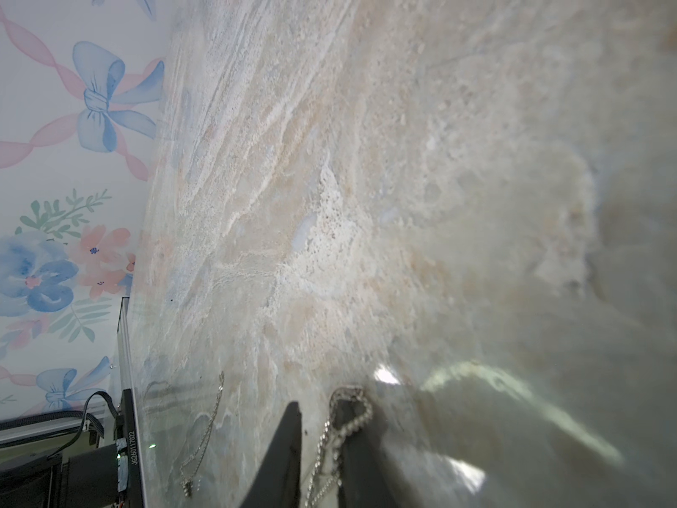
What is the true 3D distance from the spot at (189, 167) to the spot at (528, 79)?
Around 27.4 centimetres.
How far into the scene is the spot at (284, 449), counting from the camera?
Around 7.1 centimetres.
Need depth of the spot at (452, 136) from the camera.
Around 8.0 centimetres.
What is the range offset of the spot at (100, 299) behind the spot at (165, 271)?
Around 23.0 centimetres.
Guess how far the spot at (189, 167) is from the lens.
Around 26.5 centimetres.
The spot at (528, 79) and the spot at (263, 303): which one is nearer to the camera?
The spot at (528, 79).
